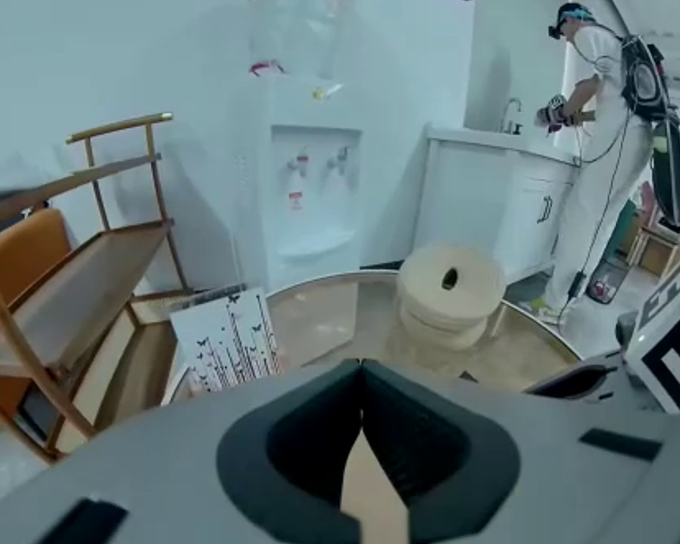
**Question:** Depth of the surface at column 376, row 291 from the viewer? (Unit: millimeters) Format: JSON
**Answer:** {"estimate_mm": 526}

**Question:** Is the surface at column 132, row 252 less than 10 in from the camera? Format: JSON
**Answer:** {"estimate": false}

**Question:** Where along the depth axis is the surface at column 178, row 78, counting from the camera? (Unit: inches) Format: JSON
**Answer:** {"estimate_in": 23.7}

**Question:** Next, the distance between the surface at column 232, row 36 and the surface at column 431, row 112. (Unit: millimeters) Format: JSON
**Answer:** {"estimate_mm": 882}

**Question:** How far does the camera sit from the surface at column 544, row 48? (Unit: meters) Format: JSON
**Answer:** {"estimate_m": 0.986}

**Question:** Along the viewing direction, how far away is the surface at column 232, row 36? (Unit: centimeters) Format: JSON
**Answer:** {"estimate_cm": 58.4}

